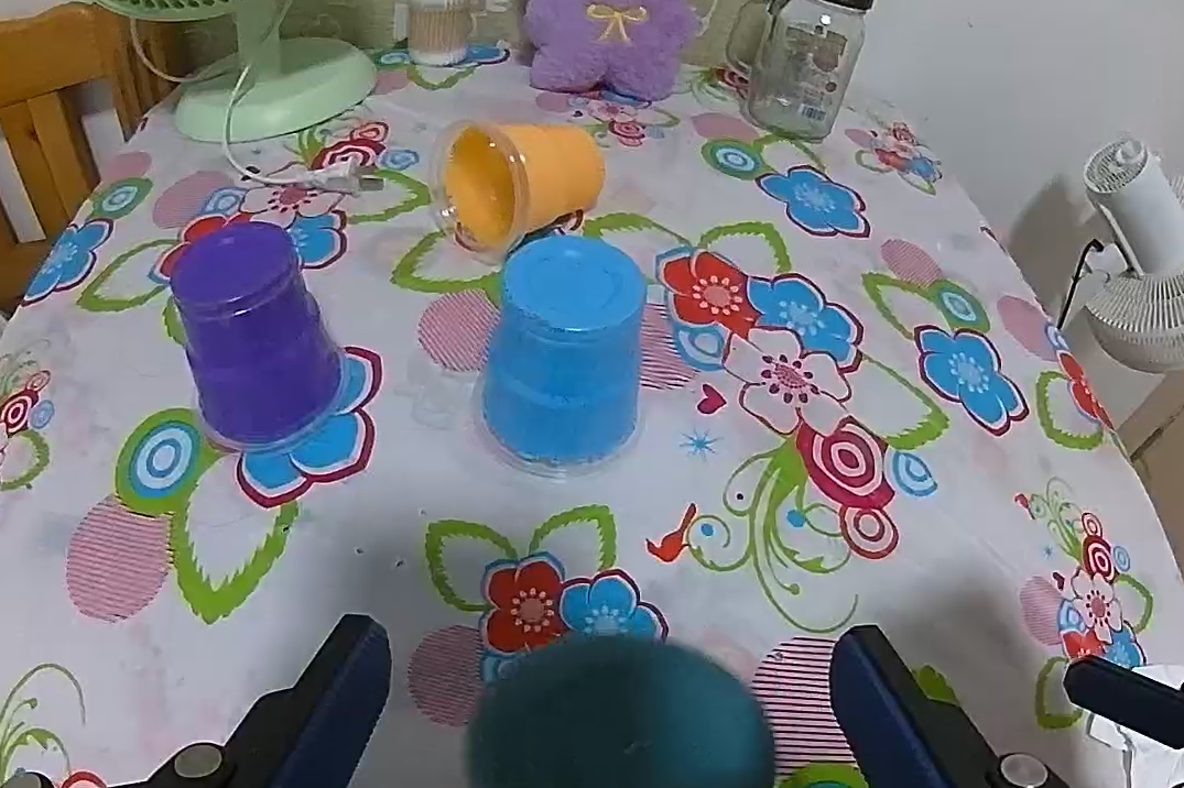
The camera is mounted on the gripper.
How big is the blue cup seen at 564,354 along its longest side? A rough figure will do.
92 millimeters.
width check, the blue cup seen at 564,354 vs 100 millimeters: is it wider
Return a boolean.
False
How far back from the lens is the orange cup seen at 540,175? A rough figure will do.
326 millimeters.
